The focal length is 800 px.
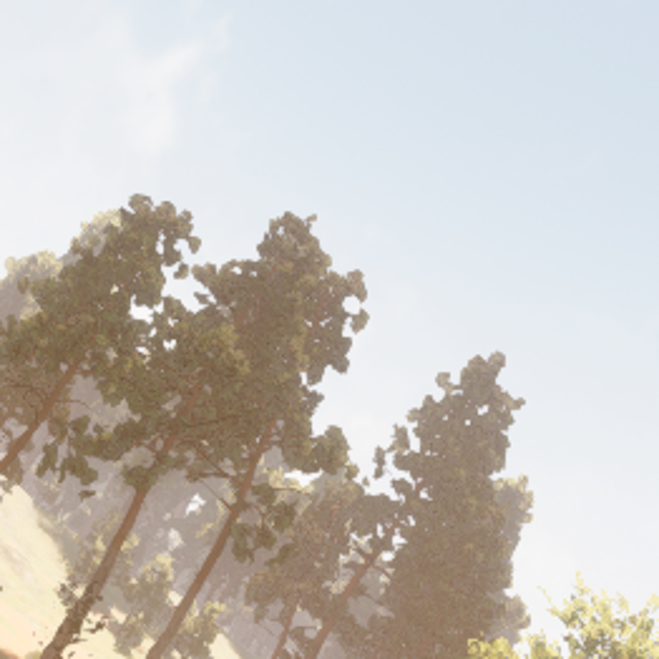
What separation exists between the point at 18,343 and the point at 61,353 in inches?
110

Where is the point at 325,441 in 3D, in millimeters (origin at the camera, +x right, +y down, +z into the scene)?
(-724, 7694, 56591)

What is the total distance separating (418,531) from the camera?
68.9m

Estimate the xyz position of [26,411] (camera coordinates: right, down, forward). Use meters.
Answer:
(-23.66, 6.28, 59.63)

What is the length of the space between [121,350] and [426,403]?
37.1 metres

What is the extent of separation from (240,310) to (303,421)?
31.3ft

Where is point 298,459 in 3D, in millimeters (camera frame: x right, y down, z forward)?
(-2680, 9095, 57474)

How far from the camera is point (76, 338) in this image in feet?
160

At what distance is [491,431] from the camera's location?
76.0 m

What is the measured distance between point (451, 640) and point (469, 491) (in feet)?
40.3

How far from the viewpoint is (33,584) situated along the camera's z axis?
241 ft

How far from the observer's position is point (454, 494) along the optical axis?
7147 centimetres

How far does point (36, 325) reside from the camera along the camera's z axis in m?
46.3

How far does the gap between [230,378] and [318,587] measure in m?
24.0

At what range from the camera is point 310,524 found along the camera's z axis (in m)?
72.2

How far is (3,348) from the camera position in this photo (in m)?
46.1

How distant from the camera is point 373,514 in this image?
76.3 metres

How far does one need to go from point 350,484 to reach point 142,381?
33297mm
